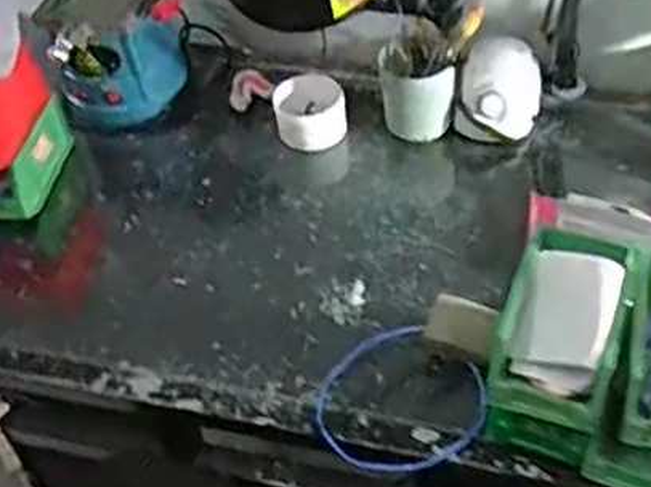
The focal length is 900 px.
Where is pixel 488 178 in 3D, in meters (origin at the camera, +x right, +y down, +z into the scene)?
(0.215, -0.086, 1.168)

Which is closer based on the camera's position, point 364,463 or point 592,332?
point 592,332

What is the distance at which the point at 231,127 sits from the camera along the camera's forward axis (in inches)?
48.90

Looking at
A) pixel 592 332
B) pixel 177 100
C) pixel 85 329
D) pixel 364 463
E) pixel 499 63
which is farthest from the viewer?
pixel 177 100

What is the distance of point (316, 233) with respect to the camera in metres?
1.08

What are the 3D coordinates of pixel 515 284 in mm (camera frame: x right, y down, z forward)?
(174, 37, 805)

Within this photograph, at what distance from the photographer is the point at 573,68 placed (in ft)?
3.86

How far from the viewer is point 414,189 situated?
1113mm

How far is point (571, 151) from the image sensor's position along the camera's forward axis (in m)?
1.19

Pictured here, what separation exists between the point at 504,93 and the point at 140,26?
1.521ft

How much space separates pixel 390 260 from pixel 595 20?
1.372 feet

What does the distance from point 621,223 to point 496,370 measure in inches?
7.37

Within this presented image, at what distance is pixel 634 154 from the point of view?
3.951 ft

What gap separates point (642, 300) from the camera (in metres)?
0.79

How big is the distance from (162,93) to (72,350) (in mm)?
386

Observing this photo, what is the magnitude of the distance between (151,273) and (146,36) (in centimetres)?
31.3

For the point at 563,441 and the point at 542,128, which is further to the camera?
the point at 542,128

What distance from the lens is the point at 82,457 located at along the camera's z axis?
3.709ft

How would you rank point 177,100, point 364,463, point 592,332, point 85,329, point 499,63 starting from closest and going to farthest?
point 592,332 < point 364,463 < point 85,329 < point 499,63 < point 177,100

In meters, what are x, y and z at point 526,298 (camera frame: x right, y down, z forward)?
(0.182, 0.050, 0.798)

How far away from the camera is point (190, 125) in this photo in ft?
4.14

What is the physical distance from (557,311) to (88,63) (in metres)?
0.70
